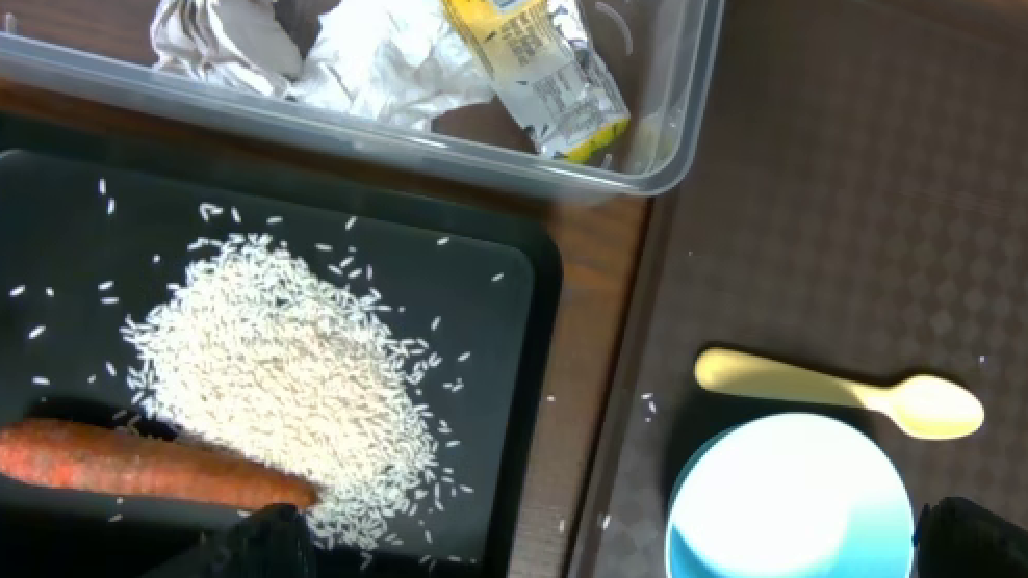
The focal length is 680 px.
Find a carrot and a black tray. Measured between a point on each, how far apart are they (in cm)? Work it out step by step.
Carrot: pixel (57, 454), depth ≈ 28.1 cm
Black tray: pixel (34, 545), depth ≈ 29.6 cm
Offset across the image ≈ 4.9 cm
Depth offset = 29.6 - 28.1 = 1.5 cm
Distance = sqrt(offset across the image^2 + depth offset^2) = sqrt(4.9^2 + 1.5^2) = 5.1 cm
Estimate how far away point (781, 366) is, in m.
0.354
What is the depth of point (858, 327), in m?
0.367
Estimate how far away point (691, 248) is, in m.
0.353
